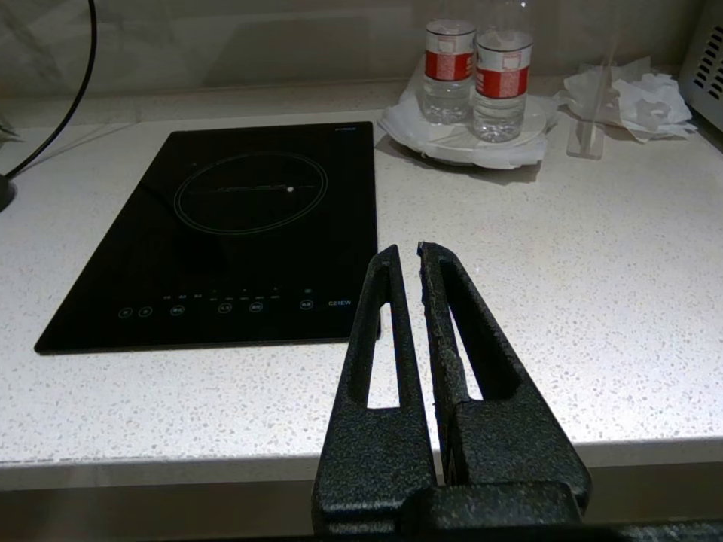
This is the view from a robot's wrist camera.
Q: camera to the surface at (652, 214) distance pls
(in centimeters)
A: Approx. 53.0 centimetres
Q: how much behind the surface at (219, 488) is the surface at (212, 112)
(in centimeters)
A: Approx. 35.1 centimetres
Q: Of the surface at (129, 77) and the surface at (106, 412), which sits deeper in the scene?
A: The surface at (129, 77)
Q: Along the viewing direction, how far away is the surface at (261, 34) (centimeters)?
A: Approx. 71.5 centimetres
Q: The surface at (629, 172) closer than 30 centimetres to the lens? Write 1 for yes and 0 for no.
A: 0
